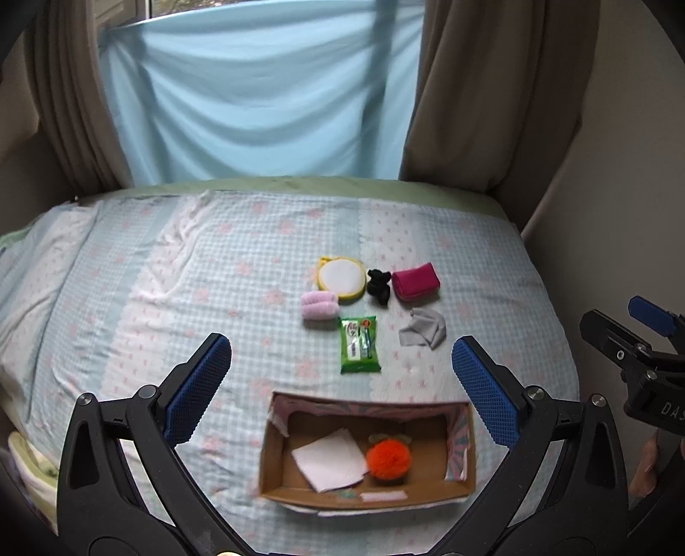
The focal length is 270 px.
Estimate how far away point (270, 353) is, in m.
0.47
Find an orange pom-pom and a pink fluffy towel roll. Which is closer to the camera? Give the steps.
Orange pom-pom: at (388, 460), depth ≈ 31.2 cm
Pink fluffy towel roll: at (320, 306), depth ≈ 49.2 cm
Compare the depths: 31.2 < 49.2
Closer to the camera: orange pom-pom
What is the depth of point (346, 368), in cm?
45.4
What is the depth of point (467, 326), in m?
0.52
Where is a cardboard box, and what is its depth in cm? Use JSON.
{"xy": [441, 474], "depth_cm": 32.6}
